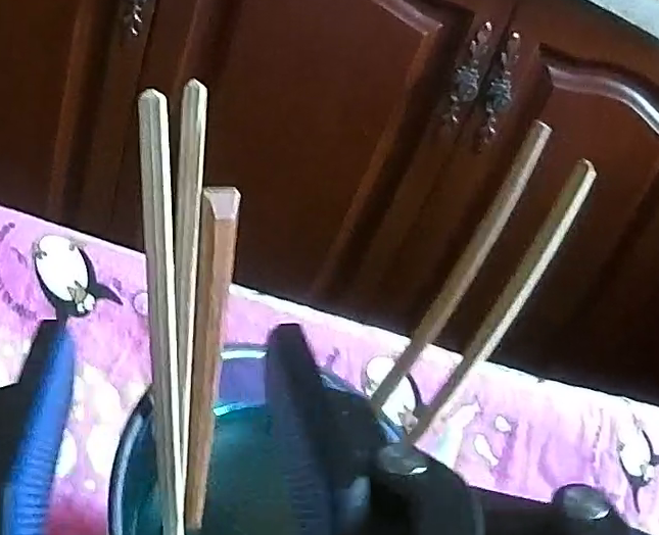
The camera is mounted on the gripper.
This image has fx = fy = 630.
**Which is the far one, pixel (570, 507) or pixel (37, 208)?**
Pixel (37, 208)

**Is pixel (337, 468) further back in the scene than pixel (261, 468)?**
Nope

**How far apart are pixel (91, 225) and pixel (25, 65) in real space, point to point? Round it. Spell it out.**
Twenty-five centimetres

**Find which of pixel (91, 225) and pixel (25, 65) lies farther from the camera.**
Pixel (91, 225)

**How far away does pixel (249, 42) sit from the point where this was shot? Round it. Spell it out.**
Sixty-nine centimetres

